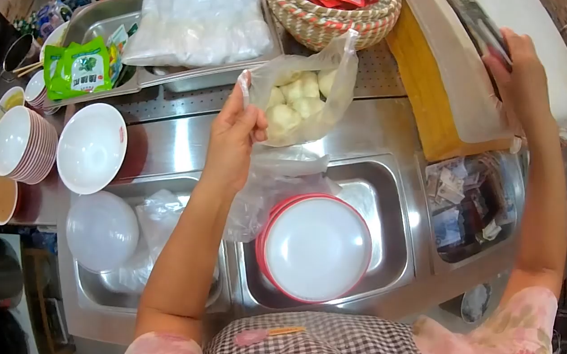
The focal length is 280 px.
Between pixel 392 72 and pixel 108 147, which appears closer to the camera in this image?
pixel 108 147

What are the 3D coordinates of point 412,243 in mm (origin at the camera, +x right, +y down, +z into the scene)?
(250, 131, 483)

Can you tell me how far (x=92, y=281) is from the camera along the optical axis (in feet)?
1.406

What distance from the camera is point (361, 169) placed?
57.3 cm

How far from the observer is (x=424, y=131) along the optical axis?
1.645ft

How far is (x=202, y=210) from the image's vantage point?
32.2cm

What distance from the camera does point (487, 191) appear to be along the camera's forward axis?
1.805 ft

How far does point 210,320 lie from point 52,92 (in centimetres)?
58.3

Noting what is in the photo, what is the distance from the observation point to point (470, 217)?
21.29 inches

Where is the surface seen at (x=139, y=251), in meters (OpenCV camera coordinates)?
(-0.280, 0.155, 0.480)

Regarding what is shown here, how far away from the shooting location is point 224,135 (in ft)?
1.034

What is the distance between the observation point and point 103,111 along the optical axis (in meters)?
0.439

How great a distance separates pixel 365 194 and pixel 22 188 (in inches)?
32.77

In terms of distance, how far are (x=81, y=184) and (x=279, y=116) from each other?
406 mm

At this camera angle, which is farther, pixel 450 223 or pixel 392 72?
pixel 392 72

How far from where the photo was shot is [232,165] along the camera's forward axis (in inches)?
12.49

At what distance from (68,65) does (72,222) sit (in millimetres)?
351

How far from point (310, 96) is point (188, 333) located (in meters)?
0.432

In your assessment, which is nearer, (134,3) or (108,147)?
(108,147)

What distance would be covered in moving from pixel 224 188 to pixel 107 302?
1.162 feet

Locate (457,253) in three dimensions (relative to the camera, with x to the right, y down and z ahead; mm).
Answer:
(410, 185, 538)
